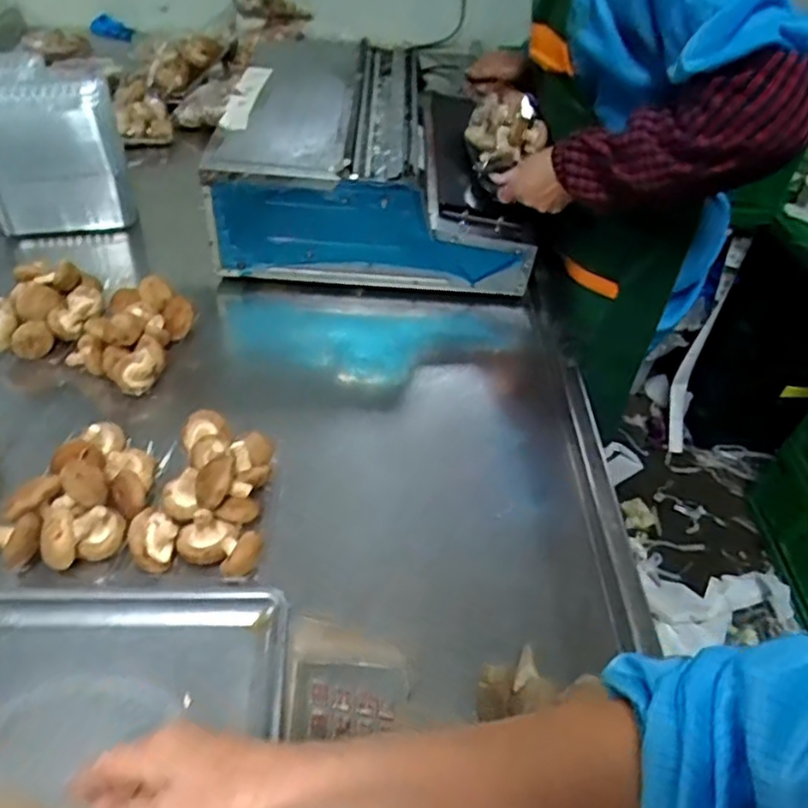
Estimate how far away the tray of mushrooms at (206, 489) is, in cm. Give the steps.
Edge pixels: (201, 409), (201, 567)
Actual size ≈ 15.5 cm
Apparent size = 567 - 409 = 158 px
Focal length ≈ 670 px
Depth = focal length * actual size / apparent size = 670 * 15.5 / 158 = 65.7 cm
